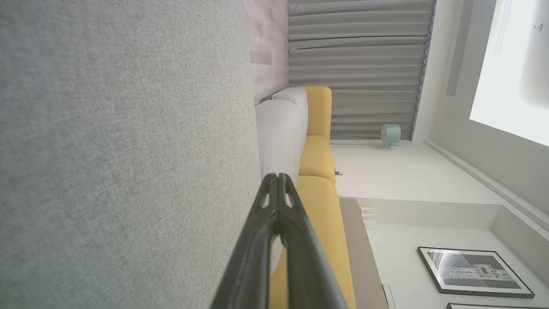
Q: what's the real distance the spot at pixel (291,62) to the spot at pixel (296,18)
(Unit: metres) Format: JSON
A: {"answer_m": 0.60}
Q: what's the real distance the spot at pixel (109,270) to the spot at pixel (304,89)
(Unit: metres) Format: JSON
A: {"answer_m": 2.87}
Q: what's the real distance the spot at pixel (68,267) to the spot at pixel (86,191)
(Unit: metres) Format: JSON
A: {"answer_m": 0.04}
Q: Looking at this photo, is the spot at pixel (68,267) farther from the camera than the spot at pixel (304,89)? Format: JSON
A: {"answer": false}
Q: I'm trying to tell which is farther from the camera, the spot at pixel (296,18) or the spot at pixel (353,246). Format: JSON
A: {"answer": "spot at pixel (296,18)"}
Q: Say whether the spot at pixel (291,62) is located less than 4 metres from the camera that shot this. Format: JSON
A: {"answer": true}
